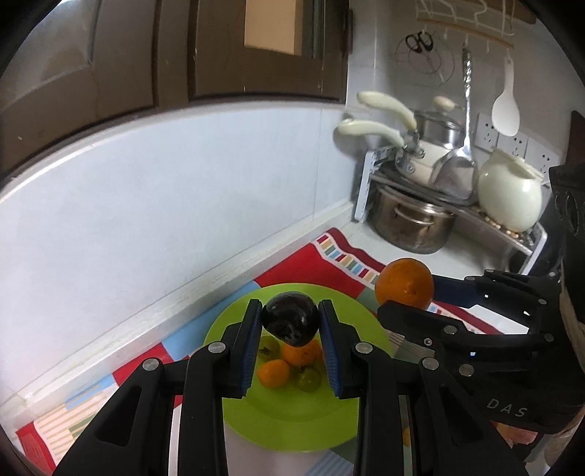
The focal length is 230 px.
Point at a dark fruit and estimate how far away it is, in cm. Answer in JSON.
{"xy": [291, 316], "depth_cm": 10.5}
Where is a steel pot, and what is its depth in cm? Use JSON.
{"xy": [419, 227], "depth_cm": 37.2}
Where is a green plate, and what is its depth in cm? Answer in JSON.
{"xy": [287, 419], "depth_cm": 17.8}
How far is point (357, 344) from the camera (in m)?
0.08
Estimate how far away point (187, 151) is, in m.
0.18
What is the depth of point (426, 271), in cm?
12.3
